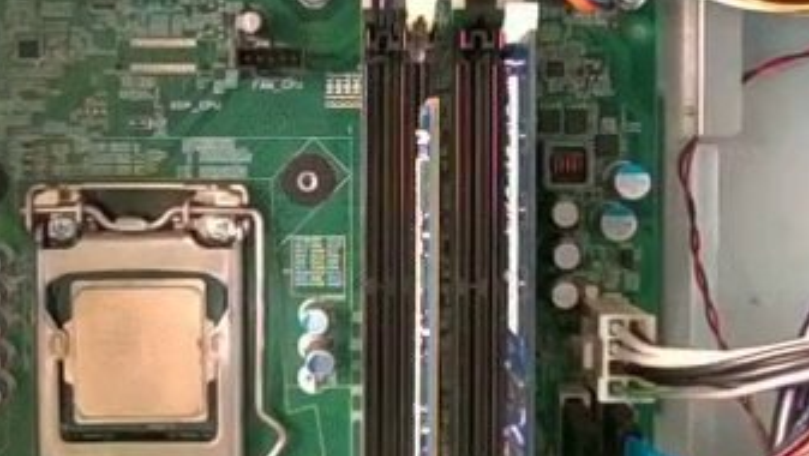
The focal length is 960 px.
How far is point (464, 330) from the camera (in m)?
0.212
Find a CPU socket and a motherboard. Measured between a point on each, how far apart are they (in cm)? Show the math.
CPU socket: pixel (145, 265), depth ≈ 21.4 cm
Motherboard: pixel (66, 277), depth ≈ 21.3 cm
Difference in the image plane ≈ 1.8 cm
Depth difference = 21.4 - 21.3 = 0.1 cm
Distance = sqrt(difference in the image plane^2 + depth difference^2) = sqrt(1.8^2 + 0.1^2) = 1.8 cm
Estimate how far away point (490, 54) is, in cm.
20.5
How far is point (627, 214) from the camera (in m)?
0.211
